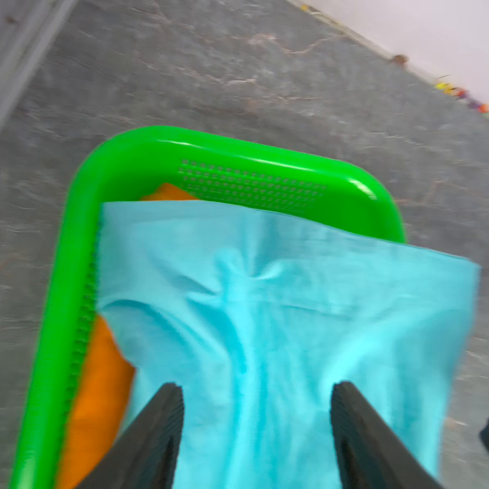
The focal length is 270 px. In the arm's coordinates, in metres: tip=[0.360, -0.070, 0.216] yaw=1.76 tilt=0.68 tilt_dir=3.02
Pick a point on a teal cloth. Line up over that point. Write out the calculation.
Teal cloth: pixel (253, 306)
Spot straight below the gripper: (219, 346)
Error right in the picture ≈ 0.023 m
Error up in the picture ≈ 0.024 m
Picture right, in the arm's axes = (cos(yaw), sin(yaw)) = (cos(1.76), sin(1.76)) = (-0.188, 0.982)
Picture up, in the arm's axes = (-sin(yaw), cos(yaw)) = (-0.982, -0.188)
Move = error right × picture right + error up × picture up = 0.023 × (-0.188, 0.982) + 0.024 × (-0.982, -0.188) = (-0.028, 0.018) m
Target = tip + move = (0.360, -0.070) + (-0.028, 0.018) = (0.332, -0.052) m
Length of the move = √((-0.028)² + 0.018²) = 0.033 m
Already lined up (within 0.02 m)? 0.033 ≥ 0.02, so no
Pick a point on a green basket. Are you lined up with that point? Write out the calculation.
Green basket: pixel (229, 170)
Spot straight below the gripper: (219, 346)
Error right in the picture ≈ 0.009 m
Error up in the picture ≈ 0.128 m
Picture right, in the arm's axes = (cos(yaw), sin(yaw)) = (cos(1.76), sin(1.76)) = (-0.188, 0.982)
Picture up, in the arm's axes = (-sin(yaw), cos(yaw)) = (-0.982, -0.188)
Move = error right × picture right + error up × picture up = 0.009 × (-0.188, 0.982) + 0.128 × (-0.982, -0.188) = (-0.127, -0.015) m
Target = tip + move = (0.360, -0.070) + (-0.127, -0.015) = (0.233, -0.085) m
Length of the move = √((-0.127)² + (-0.015)²) = 0.128 m
Lined up (within 0.02 m)? 0.128 ≥ 0.02, so no
